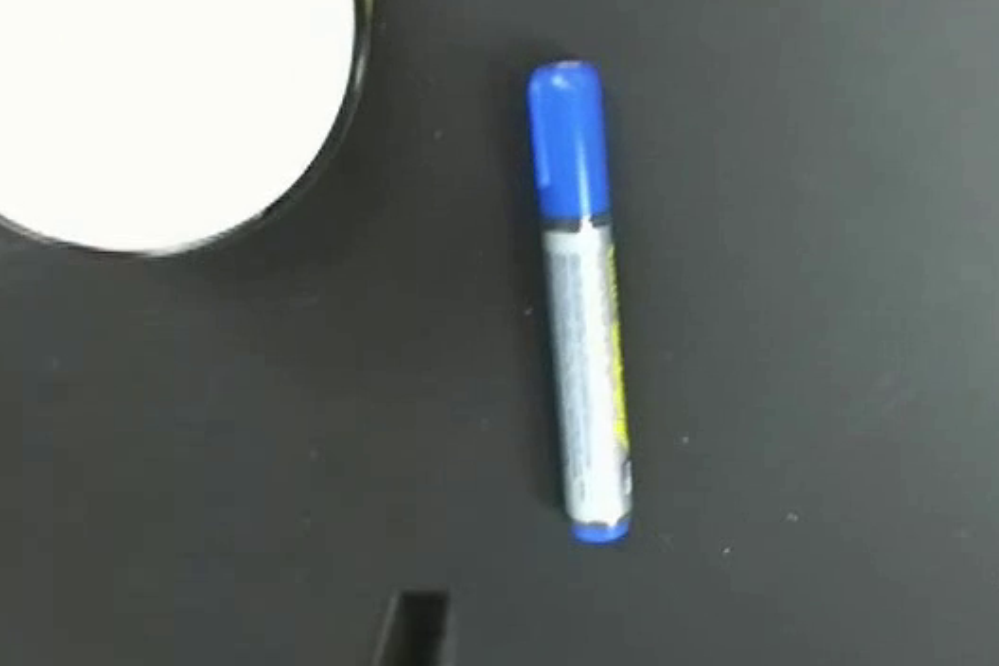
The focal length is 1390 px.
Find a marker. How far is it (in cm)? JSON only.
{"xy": [562, 91], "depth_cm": 32.9}
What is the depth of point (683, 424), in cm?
39.1
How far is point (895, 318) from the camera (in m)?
0.381
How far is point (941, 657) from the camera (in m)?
0.428
